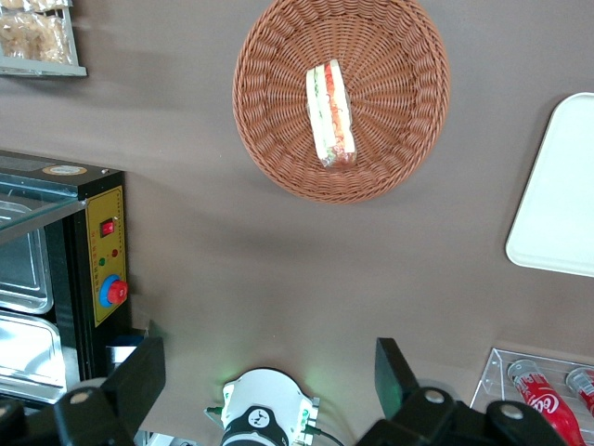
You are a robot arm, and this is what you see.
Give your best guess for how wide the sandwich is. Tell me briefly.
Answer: About 0.053 m.
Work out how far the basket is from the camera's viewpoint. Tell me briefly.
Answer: The camera is 0.551 m from the basket.
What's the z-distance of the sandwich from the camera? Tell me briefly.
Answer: Roughly 0.451 m.
